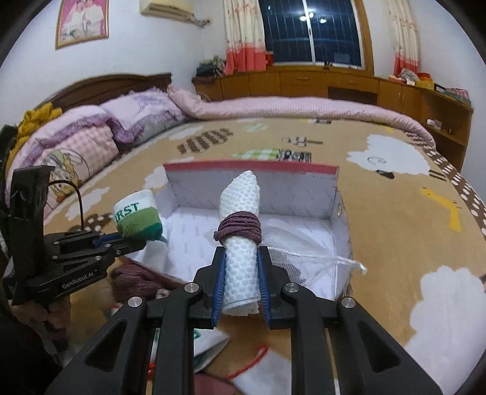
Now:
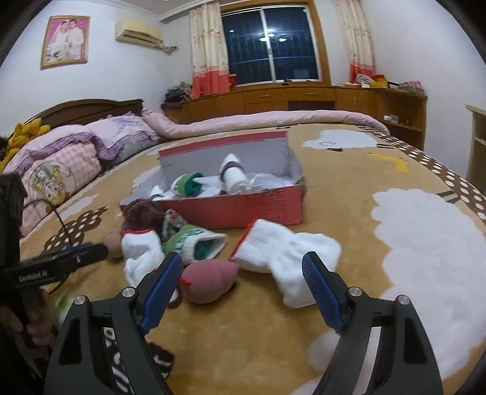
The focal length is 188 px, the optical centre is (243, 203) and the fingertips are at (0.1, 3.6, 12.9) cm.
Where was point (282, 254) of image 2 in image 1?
out of view
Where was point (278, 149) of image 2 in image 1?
[322, 187]
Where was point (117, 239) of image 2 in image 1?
[108, 300]
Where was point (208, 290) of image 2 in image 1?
out of view
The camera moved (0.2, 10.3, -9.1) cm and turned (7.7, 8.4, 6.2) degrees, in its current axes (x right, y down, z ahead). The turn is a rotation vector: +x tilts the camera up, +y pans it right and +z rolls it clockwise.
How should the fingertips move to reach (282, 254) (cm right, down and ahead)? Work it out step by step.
Match in image 1: out of view, so can't triangulate
Depth ≈ 14.2 cm
Right of the camera ≈ 3.1 cm
Down from the camera ≈ 4.0 cm
Offset = (right, down, depth) - fingertips = (3.1, 4.0, 14.2) - (0.1, 3.6, 12.9) = (3.0, 0.4, 1.3) cm
Between the fingers? maybe
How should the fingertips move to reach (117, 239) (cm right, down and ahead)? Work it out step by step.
Match in image 1: (108, 300)
Lens distortion: too large to triangulate
Depth ≈ 20.8 cm
Right of the camera ≈ -17.0 cm
Down from the camera ≈ 4.8 cm
Offset = (right, down, depth) - fingertips = (-17.0, 4.8, 20.8) - (0.1, 3.6, 12.9) = (-17.1, 1.2, 7.9) cm
Between the fingers? no
